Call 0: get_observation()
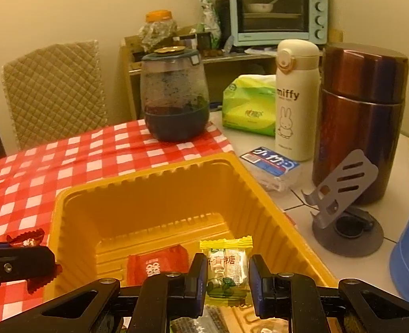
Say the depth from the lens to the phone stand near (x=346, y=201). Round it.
27 centimeters

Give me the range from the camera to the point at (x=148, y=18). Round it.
114 centimeters

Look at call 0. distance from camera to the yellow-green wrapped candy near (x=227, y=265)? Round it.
13 centimeters

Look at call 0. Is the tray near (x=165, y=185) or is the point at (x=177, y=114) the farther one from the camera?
The point at (x=177, y=114)

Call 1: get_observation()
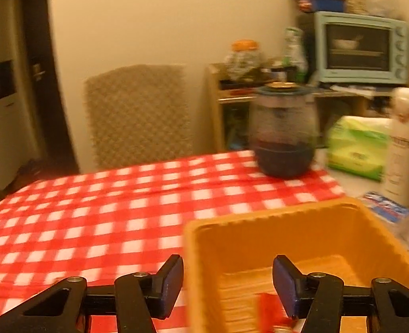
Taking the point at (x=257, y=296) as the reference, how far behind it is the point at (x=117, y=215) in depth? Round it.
19 centimeters

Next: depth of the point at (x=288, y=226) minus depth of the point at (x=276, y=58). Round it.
-100 centimeters

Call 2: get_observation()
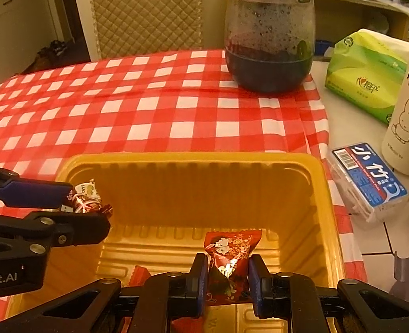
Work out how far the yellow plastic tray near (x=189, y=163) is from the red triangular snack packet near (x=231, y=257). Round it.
10 centimeters

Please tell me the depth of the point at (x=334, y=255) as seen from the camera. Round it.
16 centimeters

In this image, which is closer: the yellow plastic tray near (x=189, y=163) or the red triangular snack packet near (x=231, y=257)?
The red triangular snack packet

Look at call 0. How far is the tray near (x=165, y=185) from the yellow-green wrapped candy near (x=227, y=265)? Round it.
21 centimeters

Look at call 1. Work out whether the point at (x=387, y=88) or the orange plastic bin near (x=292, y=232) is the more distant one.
The point at (x=387, y=88)

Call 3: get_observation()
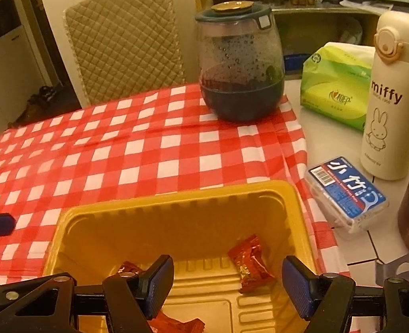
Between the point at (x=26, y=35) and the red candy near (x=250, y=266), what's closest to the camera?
The red candy near (x=250, y=266)

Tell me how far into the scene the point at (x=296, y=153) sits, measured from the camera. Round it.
35 centimeters

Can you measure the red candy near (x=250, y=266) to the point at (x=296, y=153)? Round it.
17 centimeters

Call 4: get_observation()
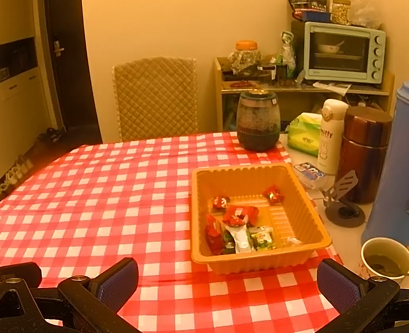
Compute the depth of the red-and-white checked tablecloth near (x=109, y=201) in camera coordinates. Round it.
67 centimeters

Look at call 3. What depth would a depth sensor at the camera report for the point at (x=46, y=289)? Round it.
8 centimeters

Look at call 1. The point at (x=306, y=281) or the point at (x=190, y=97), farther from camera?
The point at (x=190, y=97)

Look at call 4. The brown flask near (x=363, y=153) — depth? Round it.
55 centimeters

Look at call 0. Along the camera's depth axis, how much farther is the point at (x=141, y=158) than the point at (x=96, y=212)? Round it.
18 centimeters

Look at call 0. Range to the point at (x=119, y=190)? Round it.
33 centimeters

